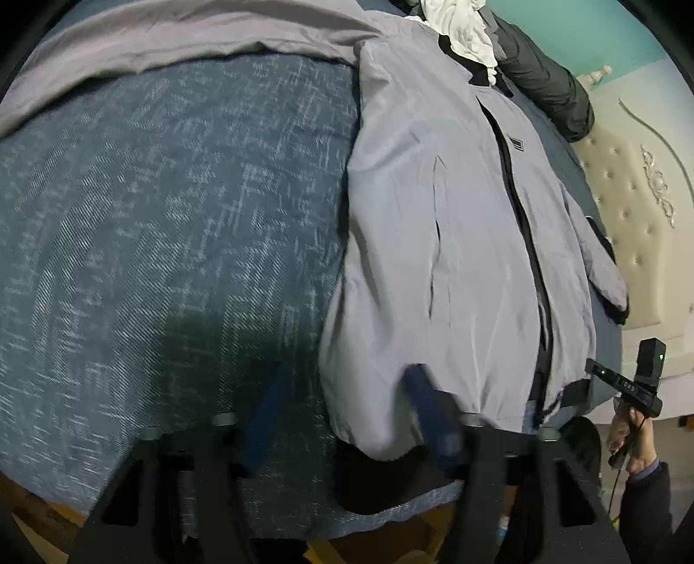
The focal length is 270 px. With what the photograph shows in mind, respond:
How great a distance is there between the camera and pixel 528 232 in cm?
28.4

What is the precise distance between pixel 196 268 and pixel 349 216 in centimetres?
8.9

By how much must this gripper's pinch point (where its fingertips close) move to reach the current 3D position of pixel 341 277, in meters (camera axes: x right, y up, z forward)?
(-0.003, 0.045, 0.014)

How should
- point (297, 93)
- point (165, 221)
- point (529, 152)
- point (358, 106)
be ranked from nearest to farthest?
point (165, 221)
point (297, 93)
point (358, 106)
point (529, 152)

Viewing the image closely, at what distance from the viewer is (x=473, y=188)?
20.2 centimetres

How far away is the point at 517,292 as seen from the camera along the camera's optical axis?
19.1cm

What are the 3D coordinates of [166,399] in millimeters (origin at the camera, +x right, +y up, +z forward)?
(-81, -46, 91)

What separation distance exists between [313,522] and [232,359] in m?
0.105

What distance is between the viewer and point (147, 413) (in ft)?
0.279

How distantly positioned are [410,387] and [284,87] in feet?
0.738

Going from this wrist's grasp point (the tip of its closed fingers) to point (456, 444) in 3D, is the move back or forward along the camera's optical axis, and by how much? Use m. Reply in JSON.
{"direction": "back", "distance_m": 0.065}

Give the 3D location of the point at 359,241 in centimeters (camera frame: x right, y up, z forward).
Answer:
(0.7, 3.0, 14.6)

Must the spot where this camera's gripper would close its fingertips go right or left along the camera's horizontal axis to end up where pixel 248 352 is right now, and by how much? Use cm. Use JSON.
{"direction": "left", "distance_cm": 4.6}

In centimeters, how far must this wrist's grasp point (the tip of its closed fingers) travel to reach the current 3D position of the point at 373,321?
2.6

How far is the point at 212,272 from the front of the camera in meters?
0.114

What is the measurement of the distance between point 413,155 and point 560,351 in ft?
0.939

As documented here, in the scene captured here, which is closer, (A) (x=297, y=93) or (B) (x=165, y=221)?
(B) (x=165, y=221)

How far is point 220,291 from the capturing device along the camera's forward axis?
0.374ft

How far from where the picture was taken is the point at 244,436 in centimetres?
6.5

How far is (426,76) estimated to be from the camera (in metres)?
0.225

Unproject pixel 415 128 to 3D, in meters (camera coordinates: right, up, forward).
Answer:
(0.058, 0.143, 0.190)

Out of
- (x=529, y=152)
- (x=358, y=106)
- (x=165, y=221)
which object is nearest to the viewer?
(x=165, y=221)

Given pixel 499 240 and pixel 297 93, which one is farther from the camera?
pixel 499 240

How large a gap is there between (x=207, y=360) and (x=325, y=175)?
0.130 m

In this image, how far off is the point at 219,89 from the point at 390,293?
18.6cm

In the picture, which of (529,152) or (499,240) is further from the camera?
(529,152)

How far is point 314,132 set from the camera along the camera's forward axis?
0.164m
